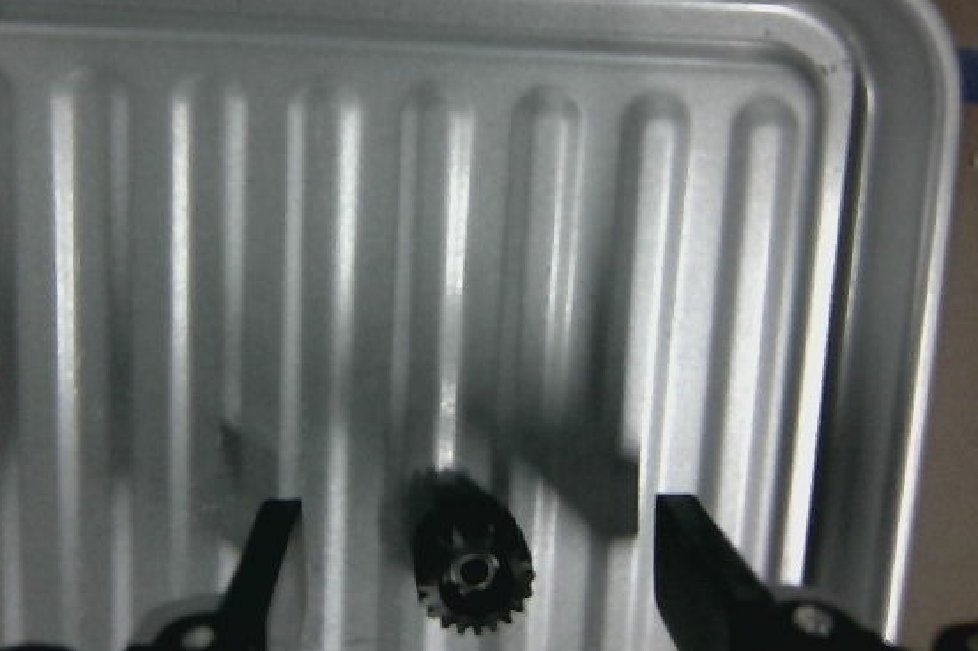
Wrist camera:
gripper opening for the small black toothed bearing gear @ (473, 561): 2.1cm
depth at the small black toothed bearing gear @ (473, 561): 14.8cm
